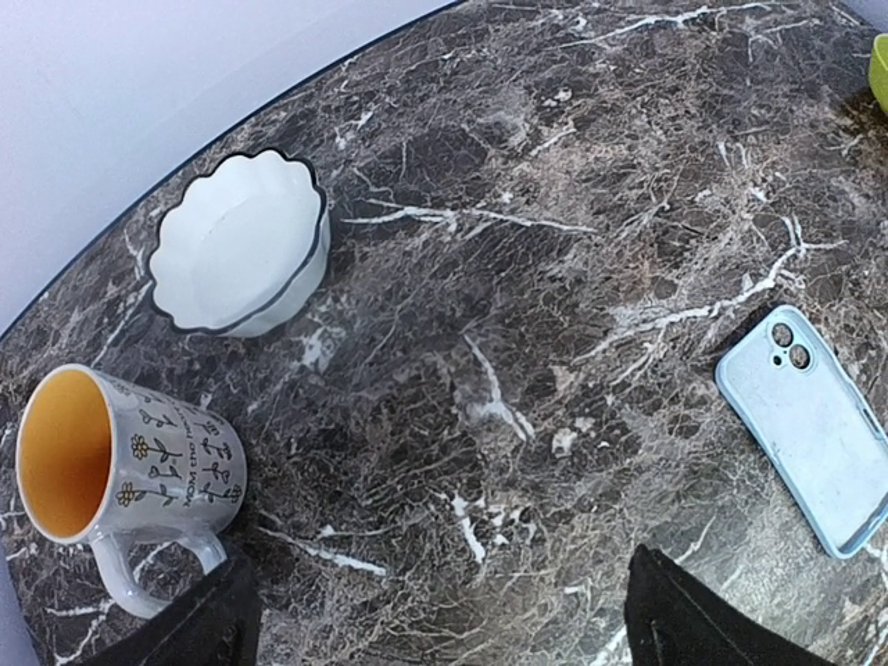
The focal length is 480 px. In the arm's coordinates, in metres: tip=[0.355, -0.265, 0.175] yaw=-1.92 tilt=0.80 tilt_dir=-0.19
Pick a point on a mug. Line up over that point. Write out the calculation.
Mug: pixel (125, 465)
Spot straight below the gripper: (490, 540)
Gap right in the picture ≈ -0.145 m
Gap up in the picture ≈ 0.028 m
Picture right, in the arm's axes = (cos(yaw), sin(yaw)) = (cos(-1.92), sin(-1.92)) = (-0.342, -0.940)
Picture up, in the arm's axes = (-sin(yaw), cos(yaw)) = (0.940, -0.342)
Move = gap right × picture right + gap up × picture up = -0.145 × (-0.342, -0.940) + 0.028 × (0.940, -0.342) = (0.076, 0.127) m
New position = tip + move = (0.355, -0.265) + (0.076, 0.127) = (0.431, -0.138) m
Length of the move = √(0.076² + 0.127²) = 0.148 m
Lined up before moving (within 0.02 m)? 0.148 ≥ 0.02, so no
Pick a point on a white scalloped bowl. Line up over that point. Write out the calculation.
White scalloped bowl: pixel (239, 260)
Spot straight below the gripper: (490, 540)
Gap right in the picture ≈ -0.167 m
Gap up in the picture ≈ 0.184 m
Picture right, in the arm's axes = (cos(yaw), sin(yaw)) = (cos(-1.92), sin(-1.92)) = (-0.342, -0.940)
Picture up, in the arm's axes = (-sin(yaw), cos(yaw)) = (0.940, -0.342)
Move = gap right × picture right + gap up × picture up = -0.167 × (-0.342, -0.940) + 0.184 × (0.940, -0.342) = (0.230, 0.094) m
New position = tip + move = (0.355, -0.265) + (0.230, 0.094) = (0.585, -0.171) m
Length of the move = √(0.230² + 0.094²) = 0.248 m
Lined up before moving (within 0.02 m)? 0.248 ≥ 0.02, so no
